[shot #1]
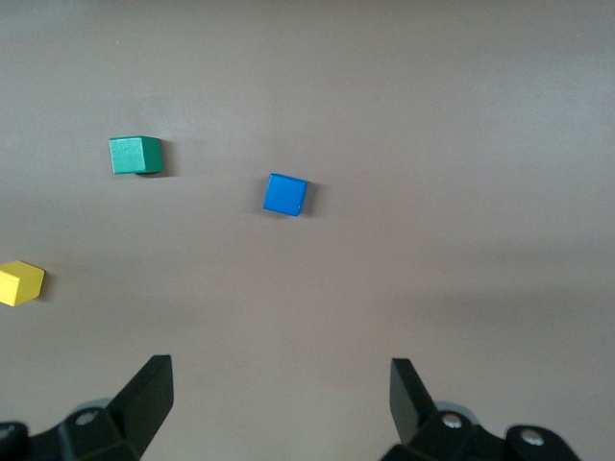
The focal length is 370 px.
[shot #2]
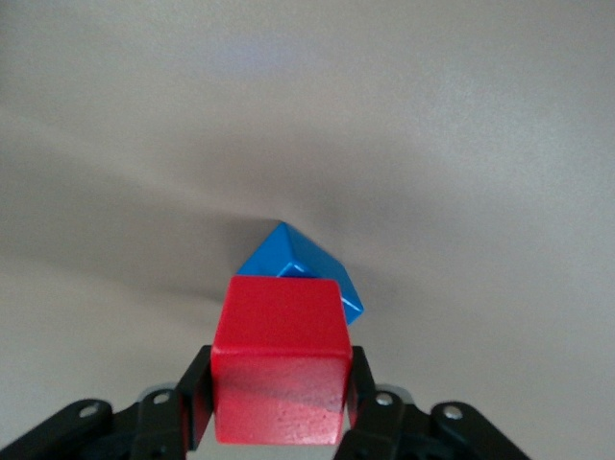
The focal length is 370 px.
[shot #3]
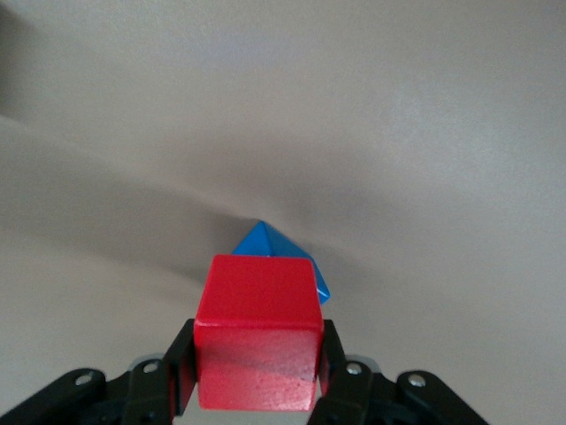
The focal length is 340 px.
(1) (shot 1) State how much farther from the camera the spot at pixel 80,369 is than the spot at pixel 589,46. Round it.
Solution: The distance from the camera to the spot at pixel 80,369 exceeds that to the spot at pixel 589,46 by 15 centimeters.
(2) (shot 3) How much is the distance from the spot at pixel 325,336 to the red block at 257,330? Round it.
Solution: The spot at pixel 325,336 and the red block at 257,330 are 3 centimeters apart.
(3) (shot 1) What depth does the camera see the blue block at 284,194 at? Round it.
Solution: The range from the camera to the blue block at 284,194 is 51 centimeters.
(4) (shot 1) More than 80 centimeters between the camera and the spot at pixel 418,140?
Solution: no
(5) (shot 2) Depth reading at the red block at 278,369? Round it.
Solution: The camera depth at the red block at 278,369 is 13 centimeters.
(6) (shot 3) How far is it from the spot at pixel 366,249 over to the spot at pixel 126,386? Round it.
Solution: The Euclidean distance from the spot at pixel 366,249 to the spot at pixel 126,386 measures 19 centimeters.
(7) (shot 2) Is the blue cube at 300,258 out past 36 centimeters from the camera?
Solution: no
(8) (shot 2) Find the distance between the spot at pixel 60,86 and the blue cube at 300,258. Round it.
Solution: The 3D distance between the spot at pixel 60,86 and the blue cube at 300,258 comes to 14 centimeters.
